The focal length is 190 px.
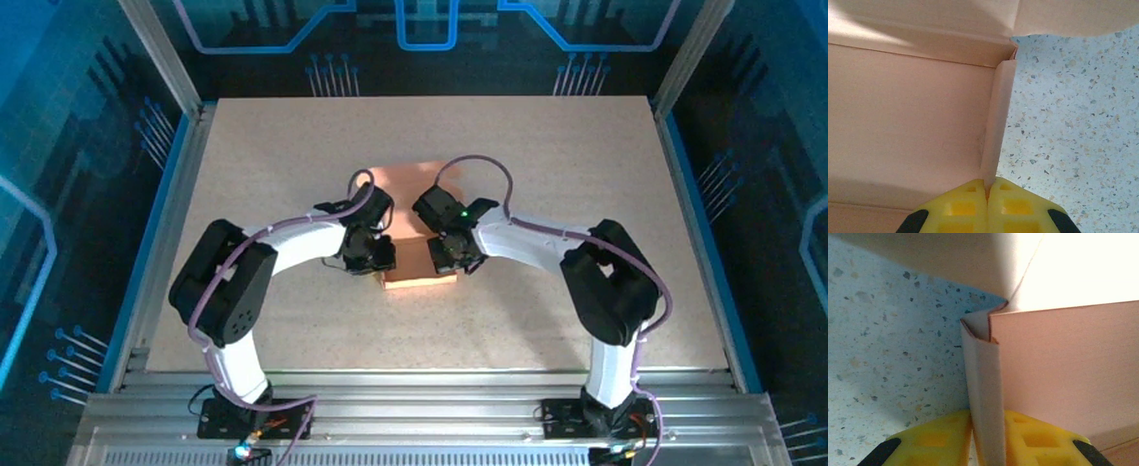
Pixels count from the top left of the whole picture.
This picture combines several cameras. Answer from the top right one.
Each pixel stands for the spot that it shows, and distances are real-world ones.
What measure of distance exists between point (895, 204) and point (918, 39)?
0.104 meters

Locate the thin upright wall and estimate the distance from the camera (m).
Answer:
(999, 121), 0.086 m

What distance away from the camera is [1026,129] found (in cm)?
12.2

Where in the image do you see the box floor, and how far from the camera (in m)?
(910, 107), 0.115 m

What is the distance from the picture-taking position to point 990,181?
84 mm

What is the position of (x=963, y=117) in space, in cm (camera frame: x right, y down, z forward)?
(-1.3, -0.1, 11.7)

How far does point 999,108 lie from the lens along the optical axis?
0.280 feet

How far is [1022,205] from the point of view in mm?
71

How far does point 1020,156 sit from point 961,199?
63mm

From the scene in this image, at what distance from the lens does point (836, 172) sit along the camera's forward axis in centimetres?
11.9

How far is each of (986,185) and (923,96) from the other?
66 millimetres

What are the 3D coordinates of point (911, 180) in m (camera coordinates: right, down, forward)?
(-0.046, 0.040, 0.121)

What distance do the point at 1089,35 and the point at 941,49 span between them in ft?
0.295

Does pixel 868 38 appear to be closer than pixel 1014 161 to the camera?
Yes

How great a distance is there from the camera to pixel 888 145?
4.63 inches

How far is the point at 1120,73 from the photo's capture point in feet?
0.392

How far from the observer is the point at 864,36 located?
10.3 centimetres
